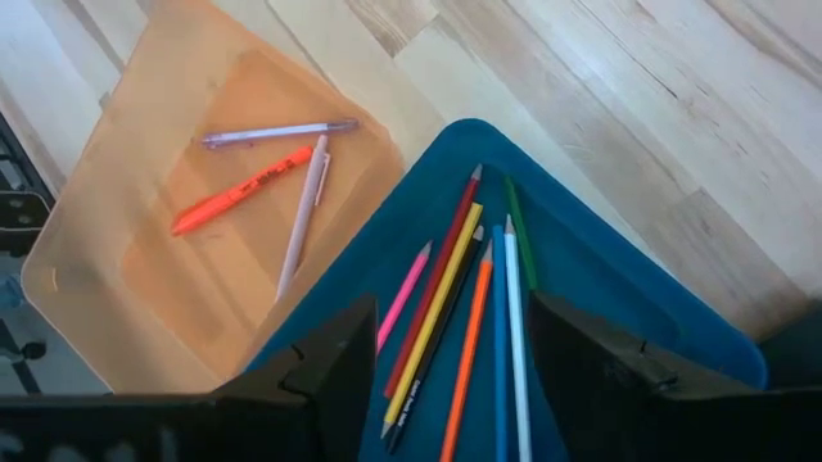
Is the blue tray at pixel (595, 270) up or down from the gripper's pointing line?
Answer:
In the end effector's frame, pointing straight at the blue tray at pixel (595, 270) requires the gripper to move down.
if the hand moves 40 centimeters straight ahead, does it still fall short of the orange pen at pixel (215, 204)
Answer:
No
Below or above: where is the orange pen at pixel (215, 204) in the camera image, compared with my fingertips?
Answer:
In the camera image, the orange pen at pixel (215, 204) is above the fingertips.
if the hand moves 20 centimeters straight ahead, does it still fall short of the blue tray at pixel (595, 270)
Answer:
No
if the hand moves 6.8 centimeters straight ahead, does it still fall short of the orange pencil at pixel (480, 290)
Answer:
Yes
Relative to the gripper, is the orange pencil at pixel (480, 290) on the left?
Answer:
No
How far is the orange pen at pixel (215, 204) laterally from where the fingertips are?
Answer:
It comes to 6 inches left.
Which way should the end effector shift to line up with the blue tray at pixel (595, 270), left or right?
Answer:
Right.
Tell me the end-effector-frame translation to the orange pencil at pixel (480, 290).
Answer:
The gripper should go 1 inch right, 3 inches down and 6 inches forward.
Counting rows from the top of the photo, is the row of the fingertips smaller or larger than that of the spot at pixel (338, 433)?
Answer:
The row number is smaller for the fingertips.
